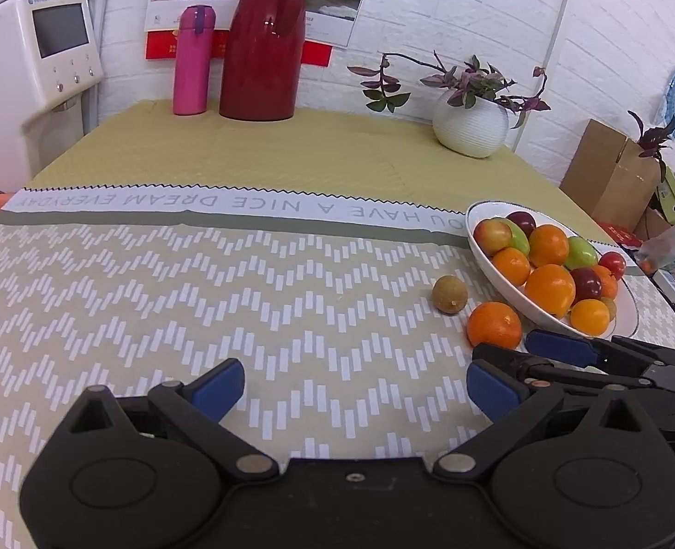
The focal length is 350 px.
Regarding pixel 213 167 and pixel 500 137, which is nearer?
pixel 213 167

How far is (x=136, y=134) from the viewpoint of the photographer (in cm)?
41.5

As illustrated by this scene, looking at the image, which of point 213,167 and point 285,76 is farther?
point 285,76

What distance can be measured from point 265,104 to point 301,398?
488 millimetres

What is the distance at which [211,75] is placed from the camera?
21.32 inches

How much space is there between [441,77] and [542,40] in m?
0.334

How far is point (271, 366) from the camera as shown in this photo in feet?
0.590

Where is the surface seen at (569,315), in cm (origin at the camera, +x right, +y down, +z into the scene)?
(20.0, 3.4, 24.7)

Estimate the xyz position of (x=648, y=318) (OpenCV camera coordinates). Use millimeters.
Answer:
(380, 52, 288)

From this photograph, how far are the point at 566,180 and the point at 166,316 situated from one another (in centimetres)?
99.0

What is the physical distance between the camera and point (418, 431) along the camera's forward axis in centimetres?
16.2

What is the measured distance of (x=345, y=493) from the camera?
0.172ft

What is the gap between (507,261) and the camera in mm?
250

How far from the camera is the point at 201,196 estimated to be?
11.77 inches

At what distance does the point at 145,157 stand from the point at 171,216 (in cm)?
15.7

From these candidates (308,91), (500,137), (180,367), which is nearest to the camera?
(180,367)

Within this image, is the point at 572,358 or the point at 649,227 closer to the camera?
the point at 572,358

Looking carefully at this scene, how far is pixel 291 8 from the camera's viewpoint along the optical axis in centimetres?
41.6

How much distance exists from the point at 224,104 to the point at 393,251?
0.421m

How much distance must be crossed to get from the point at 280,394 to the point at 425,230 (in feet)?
0.704

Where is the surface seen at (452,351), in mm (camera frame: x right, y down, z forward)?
(74, 50, 209)

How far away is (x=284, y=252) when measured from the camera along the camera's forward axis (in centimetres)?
25.7

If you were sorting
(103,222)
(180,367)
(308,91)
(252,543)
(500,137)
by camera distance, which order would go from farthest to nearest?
(308,91) > (500,137) > (103,222) > (180,367) > (252,543)
